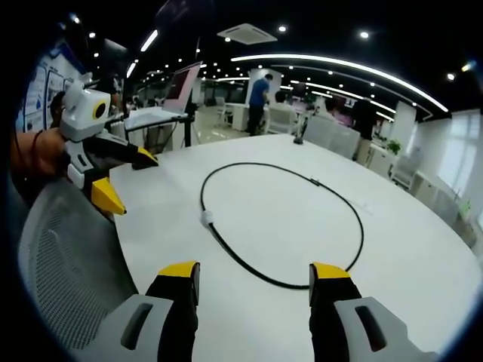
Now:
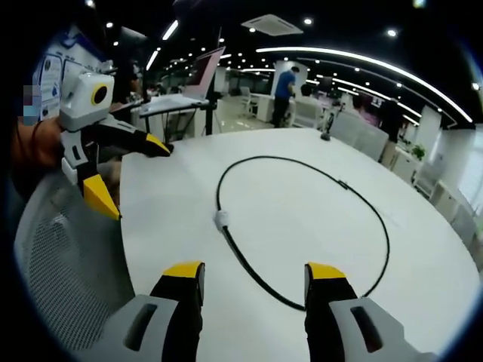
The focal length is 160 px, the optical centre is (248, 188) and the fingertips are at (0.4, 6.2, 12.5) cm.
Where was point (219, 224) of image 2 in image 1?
[205, 222]
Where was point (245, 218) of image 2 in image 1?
[230, 219]
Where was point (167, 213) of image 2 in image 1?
[158, 217]
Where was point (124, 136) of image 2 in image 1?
[119, 148]
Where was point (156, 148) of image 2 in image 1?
[147, 160]
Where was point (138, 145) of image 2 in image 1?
[130, 156]
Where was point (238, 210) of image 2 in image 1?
[222, 212]
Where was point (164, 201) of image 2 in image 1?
[154, 208]
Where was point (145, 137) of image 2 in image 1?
[136, 149]
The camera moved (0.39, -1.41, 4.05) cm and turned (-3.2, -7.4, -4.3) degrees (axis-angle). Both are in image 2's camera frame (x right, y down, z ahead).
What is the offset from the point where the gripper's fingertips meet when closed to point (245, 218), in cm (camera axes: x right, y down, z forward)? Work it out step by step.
In image 1: (230, 219)
Lens distortion: small
With the camera's turn undone = (230, 219) rotated by (3.2, 7.4, 4.3) degrees = (249, 209)
Disparity in y = 209 - 218 = -9 px, too small to triangulate
Estimated depth ≈ 29.7 cm
Right of the camera = (x - centre x) × depth / focal length = (245 - 248) × 29.7 / 160 = -0.6 cm
Down from the camera = (y - centre y) × depth / focal length = (218 - 188) × 29.7 / 160 = 5.6 cm
From the fingertips = (right, down, depth) - fingertips = (-0.6, 5.6, 29.7) - (0.4, 6.2, 12.5) = (-1.0, -0.6, 17.2) cm
Between the fingers? no
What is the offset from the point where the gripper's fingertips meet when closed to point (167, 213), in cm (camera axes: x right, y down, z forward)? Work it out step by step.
In image 1: (158, 217)
Lens distortion: too large to triangulate
Estimated depth ≈ 27.7 cm
Right of the camera ≈ -15.6 cm
Down from the camera ≈ 4.8 cm
From the fingertips = (right, down, depth) - fingertips = (-15.6, 4.8, 27.7) - (0.4, 6.2, 12.5) = (-16.0, -1.4, 15.2) cm
Between the fingers? no
